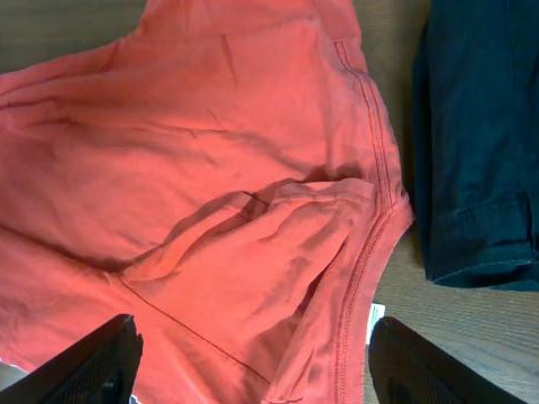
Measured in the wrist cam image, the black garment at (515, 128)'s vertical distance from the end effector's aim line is 1.8 cm up.
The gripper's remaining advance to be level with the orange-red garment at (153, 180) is 24.5 cm.
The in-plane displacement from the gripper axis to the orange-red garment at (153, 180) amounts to 9.5 cm to the left and 5.2 cm down.
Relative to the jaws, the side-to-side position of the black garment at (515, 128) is 16.5 cm to the right.
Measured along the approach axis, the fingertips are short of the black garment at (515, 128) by 15.7 cm.
